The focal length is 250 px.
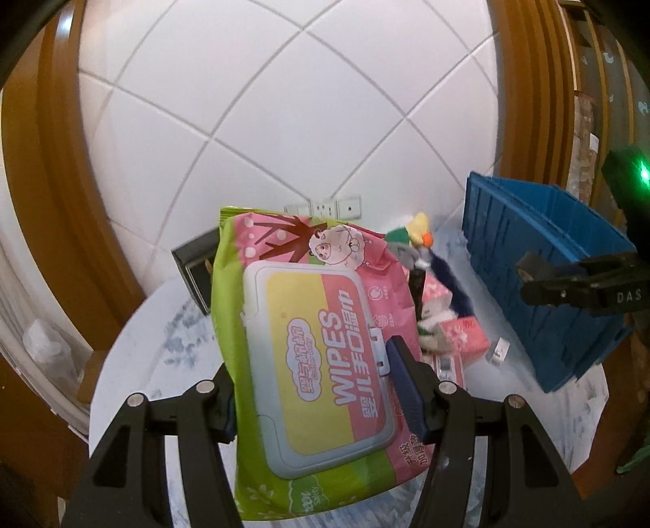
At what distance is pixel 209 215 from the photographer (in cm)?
72.9

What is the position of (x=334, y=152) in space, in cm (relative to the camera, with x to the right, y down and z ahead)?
(3.0, -37.3, 70.0)

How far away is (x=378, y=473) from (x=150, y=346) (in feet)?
2.318

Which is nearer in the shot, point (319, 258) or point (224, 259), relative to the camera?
point (224, 259)

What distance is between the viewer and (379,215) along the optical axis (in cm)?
85.5

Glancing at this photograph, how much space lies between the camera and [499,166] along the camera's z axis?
0.778 m

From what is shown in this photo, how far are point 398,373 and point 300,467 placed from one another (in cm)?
5.4

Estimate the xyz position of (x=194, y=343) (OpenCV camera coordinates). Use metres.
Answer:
(-0.337, 0.177, 0.567)

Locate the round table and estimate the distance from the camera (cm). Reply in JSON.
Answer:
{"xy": [171, 325], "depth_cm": 61.9}

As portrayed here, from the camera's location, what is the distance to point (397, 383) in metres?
0.095

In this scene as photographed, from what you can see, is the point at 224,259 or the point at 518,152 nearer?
the point at 224,259

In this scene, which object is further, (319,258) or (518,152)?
(518,152)

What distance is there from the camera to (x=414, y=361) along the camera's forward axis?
0.093m

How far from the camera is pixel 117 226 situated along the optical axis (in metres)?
0.650

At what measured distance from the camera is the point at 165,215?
0.688 metres

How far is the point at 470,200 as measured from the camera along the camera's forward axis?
61.3 cm

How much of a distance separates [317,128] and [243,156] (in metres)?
0.234

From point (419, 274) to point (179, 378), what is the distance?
59.4 centimetres

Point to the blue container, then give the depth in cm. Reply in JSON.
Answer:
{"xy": [504, 237], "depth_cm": 47.0}
